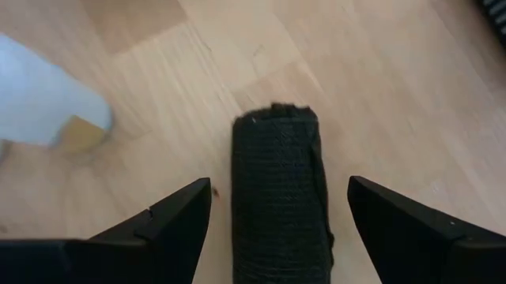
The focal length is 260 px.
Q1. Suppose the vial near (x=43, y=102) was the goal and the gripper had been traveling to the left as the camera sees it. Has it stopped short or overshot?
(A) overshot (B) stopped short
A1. (B)

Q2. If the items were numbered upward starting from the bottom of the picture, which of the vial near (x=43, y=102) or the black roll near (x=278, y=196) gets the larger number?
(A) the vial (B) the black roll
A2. (A)

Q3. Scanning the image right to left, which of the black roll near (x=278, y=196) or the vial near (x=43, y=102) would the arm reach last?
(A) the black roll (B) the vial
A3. (B)

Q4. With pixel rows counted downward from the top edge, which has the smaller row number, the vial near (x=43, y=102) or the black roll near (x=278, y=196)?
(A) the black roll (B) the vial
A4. (B)

